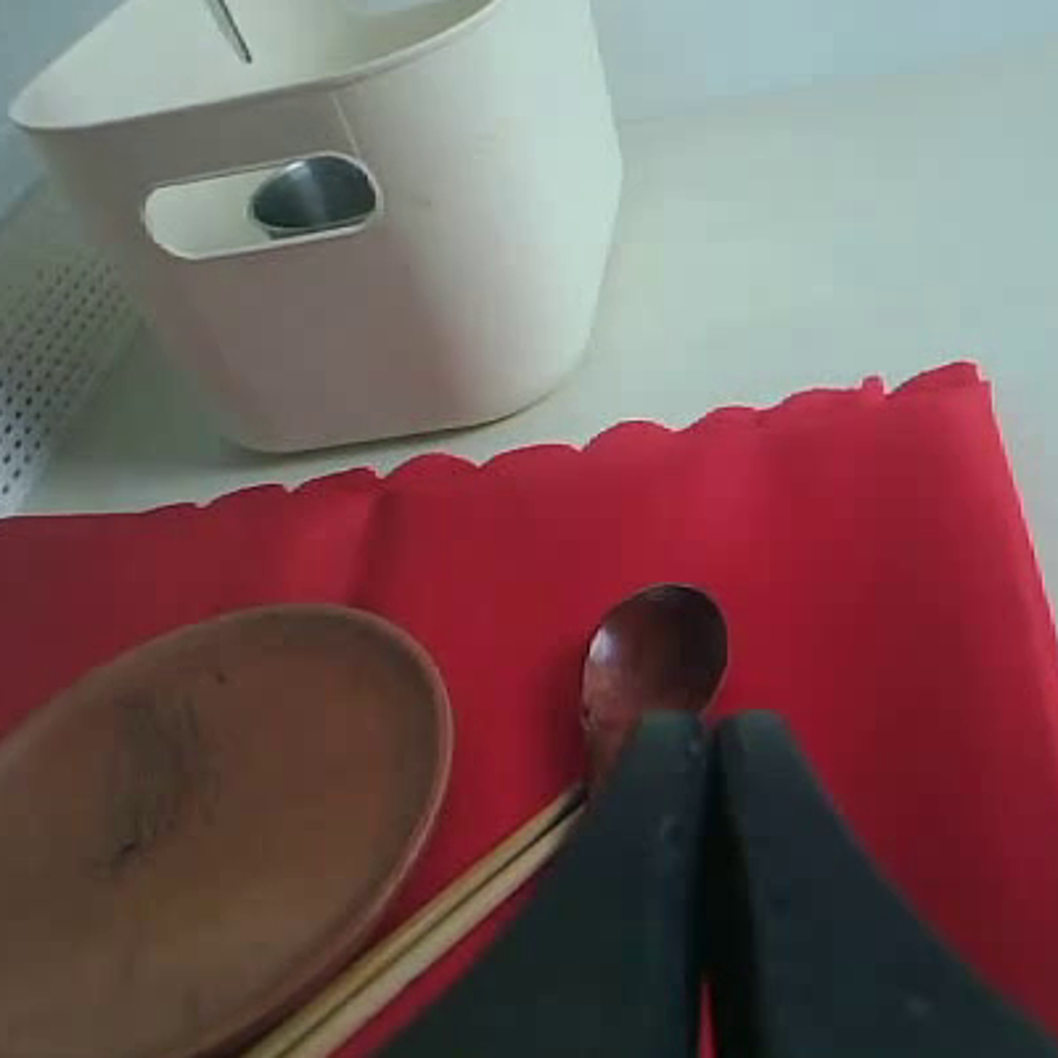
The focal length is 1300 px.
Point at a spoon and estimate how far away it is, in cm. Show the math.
Pixel: (657, 657)
Endpoints: (582, 713), (720, 615)
Span in the image = √((720 − 582)² + (713 − 615)²) = 169 px
Real span ≈ 4.6 cm
Depth = focal length × real span ÷ span in the image = 1300 × 4.6 ÷ 169 = 35.4 cm
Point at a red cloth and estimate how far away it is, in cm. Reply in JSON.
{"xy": [850, 522], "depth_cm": 38.9}
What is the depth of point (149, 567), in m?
0.454
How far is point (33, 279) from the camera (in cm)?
54.5
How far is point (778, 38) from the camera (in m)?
0.667
